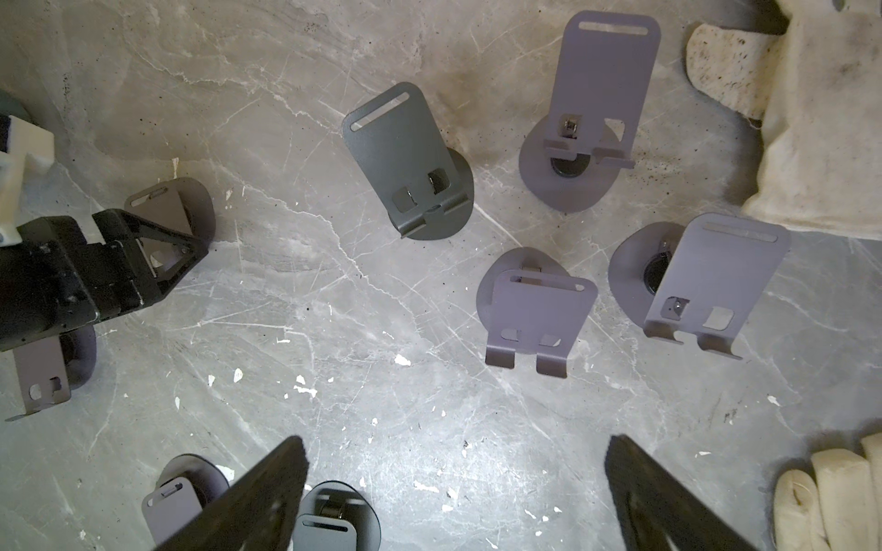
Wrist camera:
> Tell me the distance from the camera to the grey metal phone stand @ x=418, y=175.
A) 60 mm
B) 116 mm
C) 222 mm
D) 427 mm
C
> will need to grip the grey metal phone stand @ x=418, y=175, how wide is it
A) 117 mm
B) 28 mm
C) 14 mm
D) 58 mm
D
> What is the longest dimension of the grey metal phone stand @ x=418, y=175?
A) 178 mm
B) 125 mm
B
